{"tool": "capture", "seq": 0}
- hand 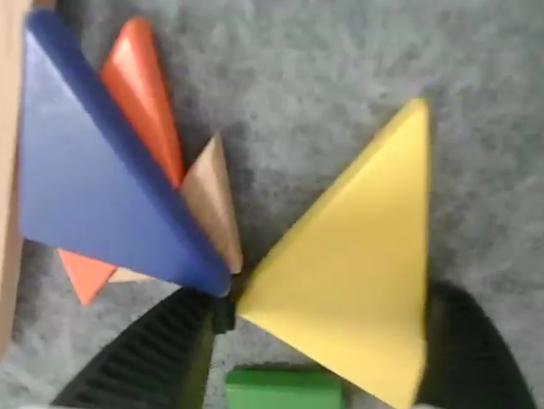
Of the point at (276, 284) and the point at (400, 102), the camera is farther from the point at (276, 284).
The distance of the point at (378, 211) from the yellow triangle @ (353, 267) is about 1.7 centimetres.
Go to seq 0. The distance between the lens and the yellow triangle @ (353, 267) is 11.0 centimetres.
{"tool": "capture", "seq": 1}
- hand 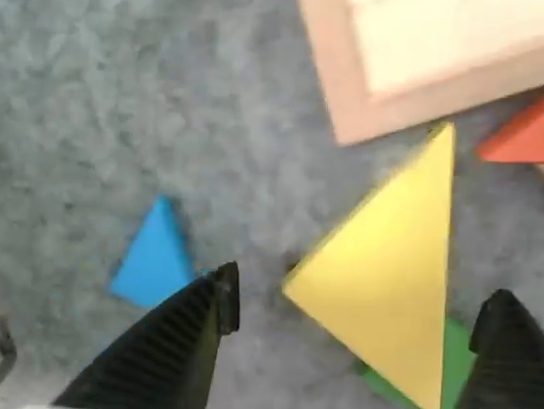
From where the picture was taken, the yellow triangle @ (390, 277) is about 13.9 centimetres away.
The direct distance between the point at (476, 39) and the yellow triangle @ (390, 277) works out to 7.1 centimetres.
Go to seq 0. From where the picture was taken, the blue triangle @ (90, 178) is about 9.4 centimetres away.
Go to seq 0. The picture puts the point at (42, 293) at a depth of 12.7 centimetres.
